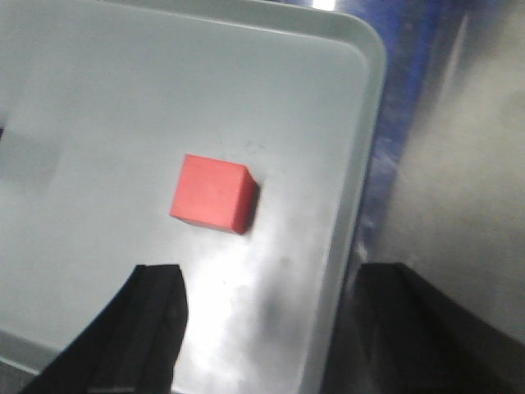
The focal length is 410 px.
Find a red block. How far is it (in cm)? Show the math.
Position in the image: (211, 192)
Opposite edges: (209, 227), (223, 160)
Apparent span = √((223 - 209)² + (227 - 160)²) = 68 px
True span ≈ 3.6 cm
Distance from the camera = focal length × true span / apparent span = 410 × 3.6 / 68 = 21.7 cm
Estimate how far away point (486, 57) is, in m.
0.254
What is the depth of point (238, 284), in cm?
23.4
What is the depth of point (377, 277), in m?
0.105
